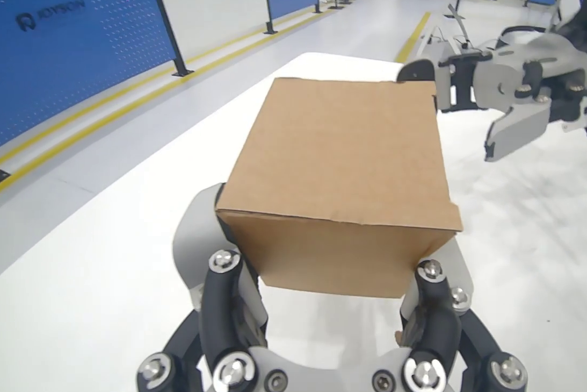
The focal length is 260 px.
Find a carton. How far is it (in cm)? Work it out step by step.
Position in the image: (341, 180)
Endpoints: (224, 185), (448, 190)
Size in pixels = √((448 − 224)² + (190 − 185)²) = 224 px
Physical size ≈ 7.7 cm
Depth = focal length × physical size ÷ size in pixels = 260 × 7.7 ÷ 224 = 8.9 cm
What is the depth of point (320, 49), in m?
2.54
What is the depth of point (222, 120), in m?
0.39
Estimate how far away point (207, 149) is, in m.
0.34
